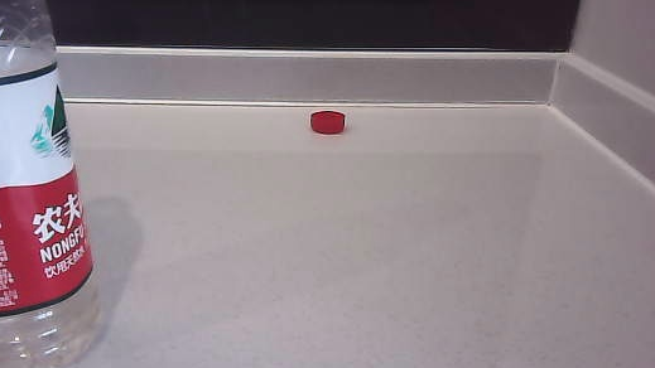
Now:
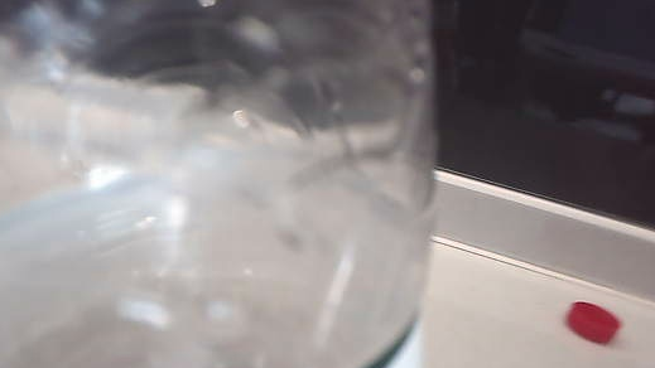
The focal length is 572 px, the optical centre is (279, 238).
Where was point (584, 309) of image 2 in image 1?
[321, 115]
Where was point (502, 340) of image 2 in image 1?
[259, 147]
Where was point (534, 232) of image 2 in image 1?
[286, 75]
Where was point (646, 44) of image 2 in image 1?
out of view
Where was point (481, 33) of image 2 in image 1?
out of view
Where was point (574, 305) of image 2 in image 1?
[314, 114]
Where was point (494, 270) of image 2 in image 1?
[265, 111]
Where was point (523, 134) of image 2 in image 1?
[253, 2]
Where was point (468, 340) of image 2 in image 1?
[233, 152]
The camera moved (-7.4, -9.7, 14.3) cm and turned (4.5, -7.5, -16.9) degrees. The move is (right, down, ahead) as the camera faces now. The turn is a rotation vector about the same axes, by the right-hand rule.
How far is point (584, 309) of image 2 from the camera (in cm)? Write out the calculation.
In image 1: (321, 115)
Lens distortion: small
With the camera's turn undone = (321, 115) rotated by (-4.5, 7.5, 16.9) degrees = (423, 187)
Parallax in x = 423 - 584 = -161 px
Pixels from centre = 423 - 279 = 144 px
Depth = (focal length · move right - pixels from centre · move ahead) / parallax = (572 · (-7.4) - 144 · 14.3) / (-161) = (-4232.8 - 2059.2) / (-161) = -6292 / (-161) = 39.1 cm
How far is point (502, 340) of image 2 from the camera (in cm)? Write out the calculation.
In image 1: (259, 147)
Lens distortion: small
With the camera's turn undone = (259, 147) rotated by (-4.5, 7.5, 16.9) degrees = (354, 201)
Parallax in x = 354 - 502 = -148 px
Pixels from centre = 354 - 279 = 75 px
Depth = (focal length · move right - pixels from centre · move ahead) / parallax = (572 · (-7.4) - 75 · 14.3) / (-148) = (-4232.8 - 1072.5) / (-148) = -5305.3 / (-148) = 35.8 cm
